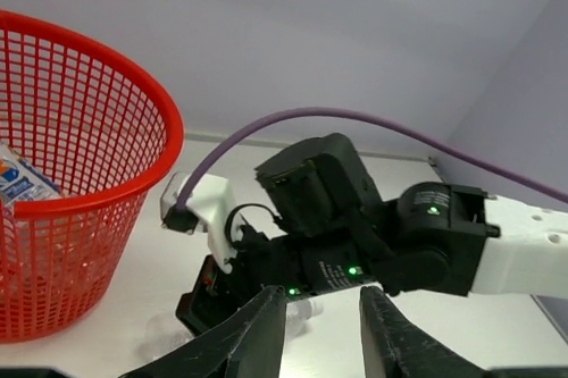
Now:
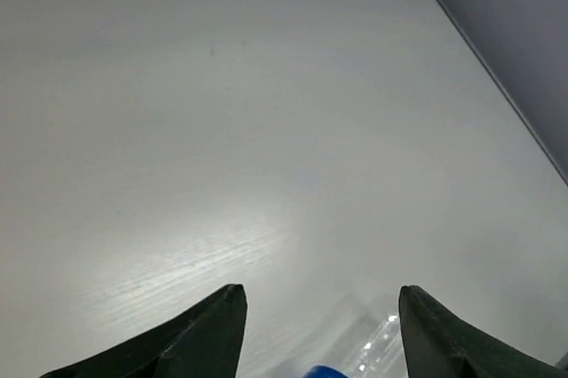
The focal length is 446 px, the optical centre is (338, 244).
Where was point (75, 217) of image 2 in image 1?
hidden
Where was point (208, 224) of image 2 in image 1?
hidden
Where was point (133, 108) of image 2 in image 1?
hidden
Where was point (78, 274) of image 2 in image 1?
hidden
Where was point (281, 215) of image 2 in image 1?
[322, 327]
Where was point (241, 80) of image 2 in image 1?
hidden
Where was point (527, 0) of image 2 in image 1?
hidden
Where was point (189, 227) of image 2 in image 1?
hidden
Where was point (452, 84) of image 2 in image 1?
hidden
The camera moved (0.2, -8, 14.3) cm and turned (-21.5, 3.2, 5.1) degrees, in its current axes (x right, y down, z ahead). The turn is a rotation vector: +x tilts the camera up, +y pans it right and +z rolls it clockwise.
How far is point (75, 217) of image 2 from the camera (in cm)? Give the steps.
In image 1: hidden, so can't triangulate
Depth by eye ≈ 35.4 cm
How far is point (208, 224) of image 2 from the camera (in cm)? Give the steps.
In image 1: hidden, so can't triangulate
Depth by eye ≈ 40.3 cm
